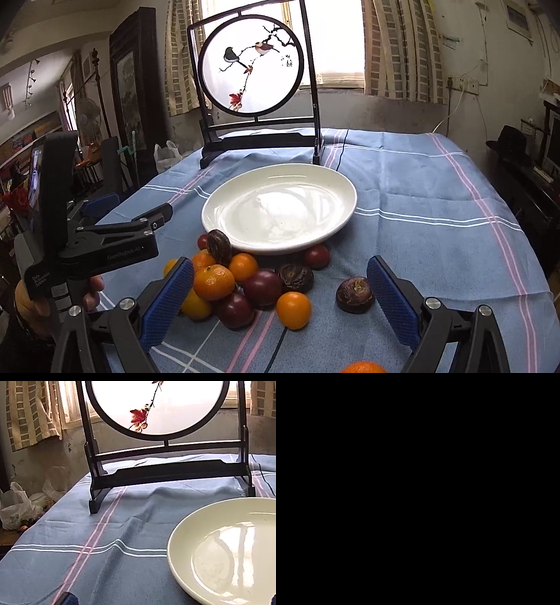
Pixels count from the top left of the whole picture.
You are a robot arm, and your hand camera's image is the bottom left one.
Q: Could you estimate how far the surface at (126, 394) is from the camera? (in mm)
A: 469 mm
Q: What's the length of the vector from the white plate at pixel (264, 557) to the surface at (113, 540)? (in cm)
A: 23.2 cm
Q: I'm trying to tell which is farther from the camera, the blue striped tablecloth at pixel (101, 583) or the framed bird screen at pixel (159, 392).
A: The framed bird screen
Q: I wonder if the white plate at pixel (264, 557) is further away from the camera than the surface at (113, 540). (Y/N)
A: N
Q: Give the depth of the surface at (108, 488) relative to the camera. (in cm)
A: 56.6 cm
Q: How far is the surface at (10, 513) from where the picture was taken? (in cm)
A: 111.7 cm
